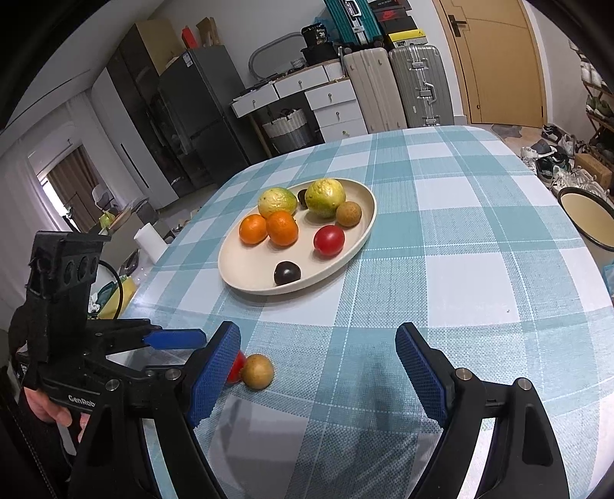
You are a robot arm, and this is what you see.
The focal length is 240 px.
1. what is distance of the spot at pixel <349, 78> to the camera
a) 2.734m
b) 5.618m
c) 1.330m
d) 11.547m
c)
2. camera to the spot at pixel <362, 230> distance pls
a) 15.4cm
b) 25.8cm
b)
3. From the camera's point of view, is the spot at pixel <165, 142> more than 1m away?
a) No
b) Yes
b)
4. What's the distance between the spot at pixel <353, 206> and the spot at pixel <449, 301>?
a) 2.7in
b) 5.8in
b)
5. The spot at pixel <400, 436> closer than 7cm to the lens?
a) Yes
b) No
b)
